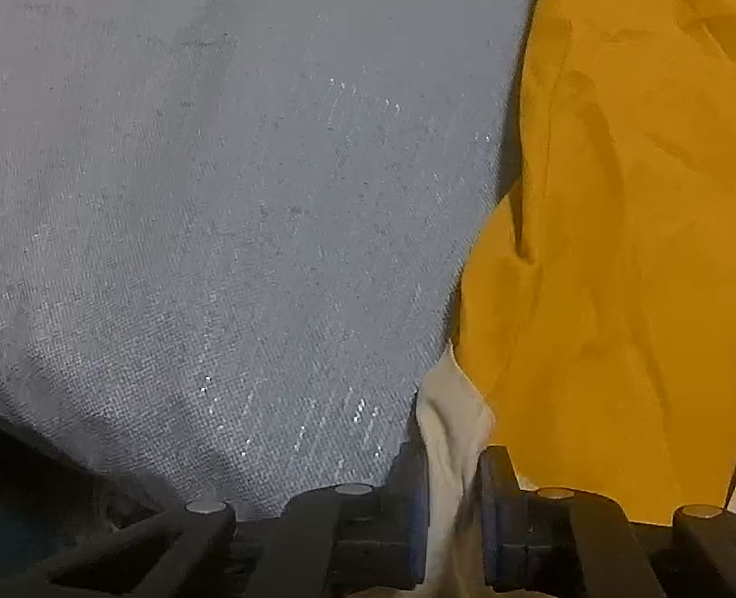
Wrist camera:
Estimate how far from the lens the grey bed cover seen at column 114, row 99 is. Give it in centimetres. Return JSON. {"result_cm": 23.1}
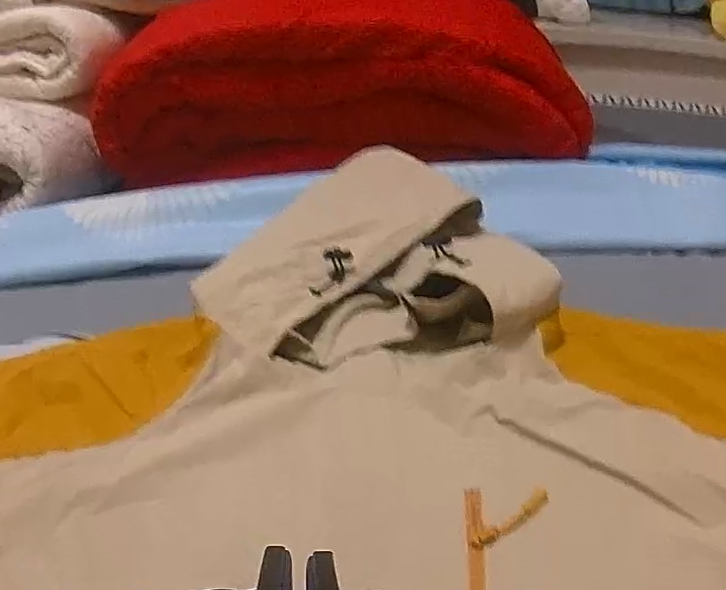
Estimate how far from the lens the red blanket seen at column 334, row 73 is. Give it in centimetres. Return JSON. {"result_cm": 67.2}
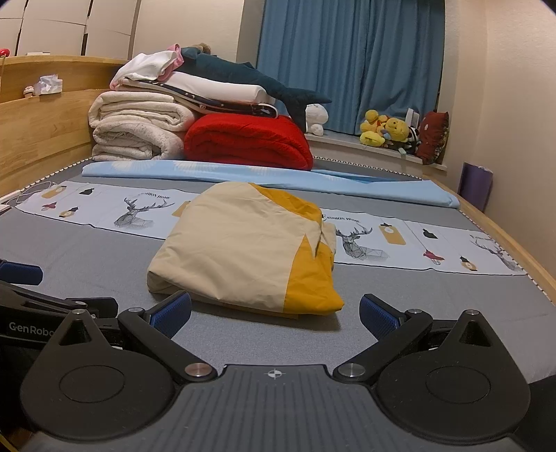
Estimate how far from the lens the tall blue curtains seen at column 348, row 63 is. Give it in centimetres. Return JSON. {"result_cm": 181.1}
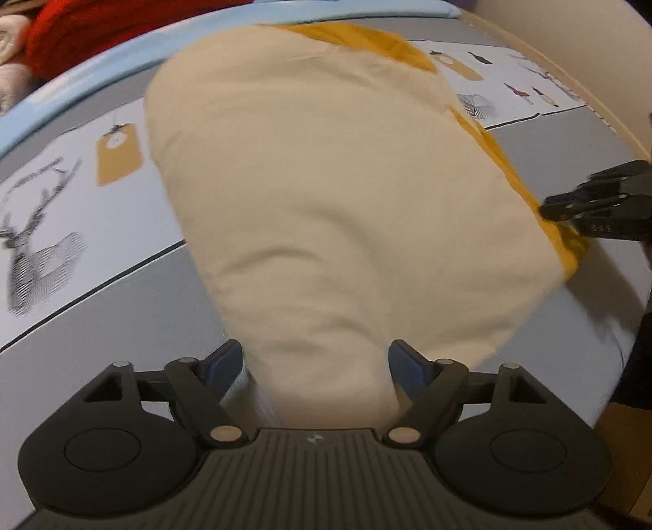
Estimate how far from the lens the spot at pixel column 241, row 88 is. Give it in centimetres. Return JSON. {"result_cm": 18.8}
